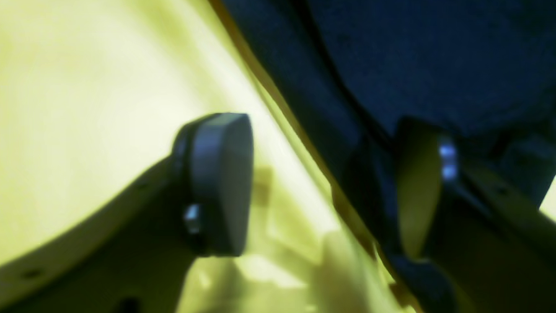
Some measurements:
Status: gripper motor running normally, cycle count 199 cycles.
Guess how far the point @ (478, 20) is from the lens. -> 0.17 metres
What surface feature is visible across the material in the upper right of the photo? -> Creases or fold lines.
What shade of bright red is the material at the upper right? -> The material at the upper right is not bright red; it is dark navy blue.
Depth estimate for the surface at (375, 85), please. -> 0.17 metres
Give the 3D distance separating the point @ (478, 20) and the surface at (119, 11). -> 0.18 metres
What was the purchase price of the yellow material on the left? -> Cannot be determined from the photo.
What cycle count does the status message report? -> The status message reports a cycle count of 199 cycles.
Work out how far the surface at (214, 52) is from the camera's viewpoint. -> 0.17 metres
